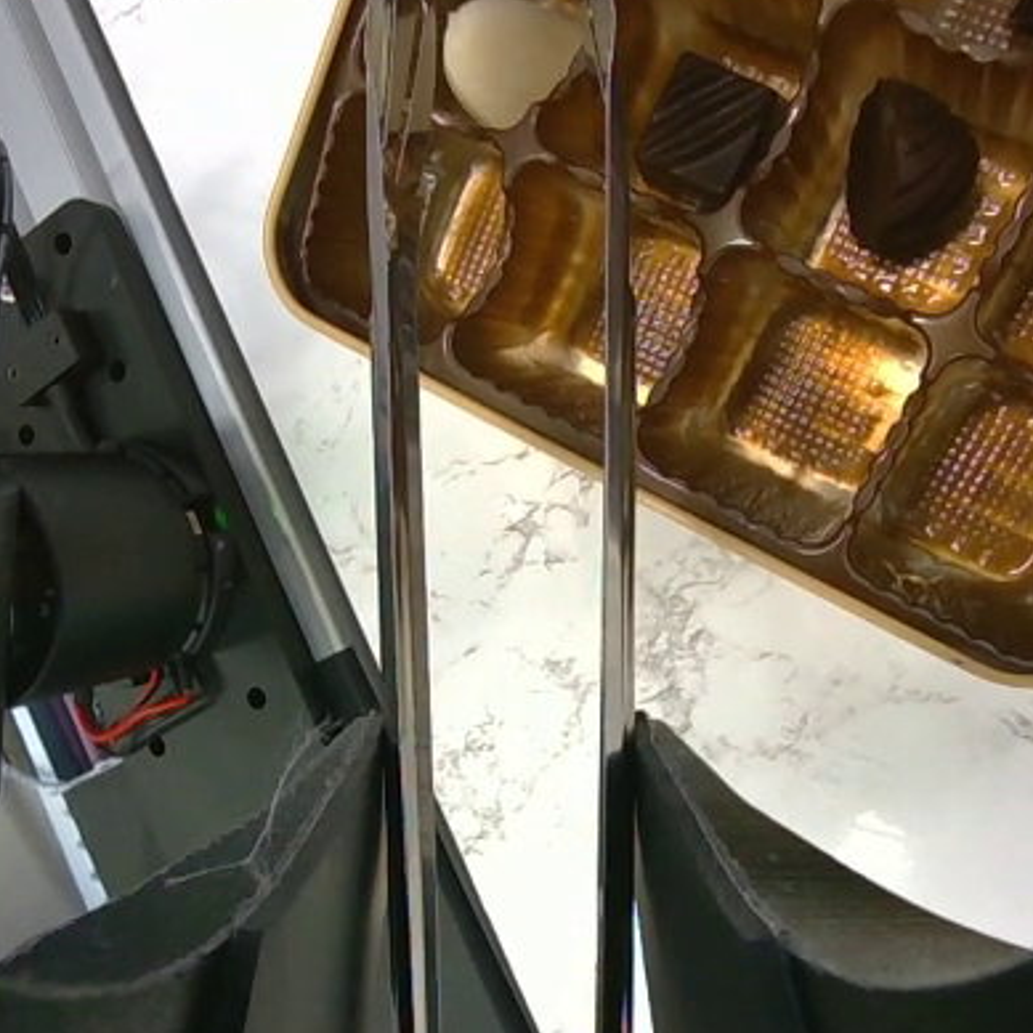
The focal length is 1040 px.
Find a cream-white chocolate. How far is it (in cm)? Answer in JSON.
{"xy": [511, 46], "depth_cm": 21.0}
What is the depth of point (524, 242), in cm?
21.0
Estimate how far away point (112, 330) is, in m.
0.290
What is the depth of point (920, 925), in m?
0.077
